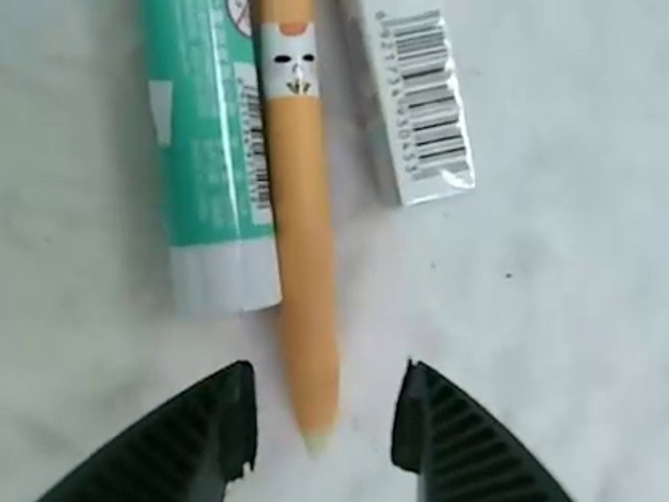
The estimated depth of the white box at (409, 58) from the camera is 149 mm.
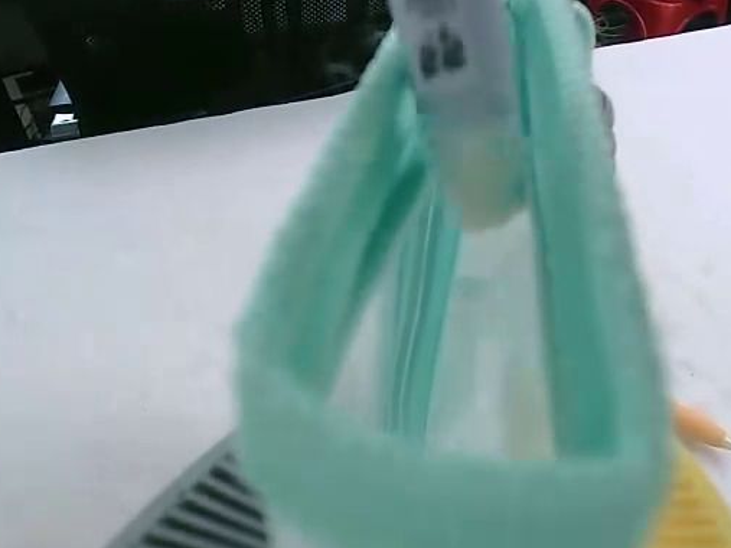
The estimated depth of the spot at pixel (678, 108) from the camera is 460 mm.
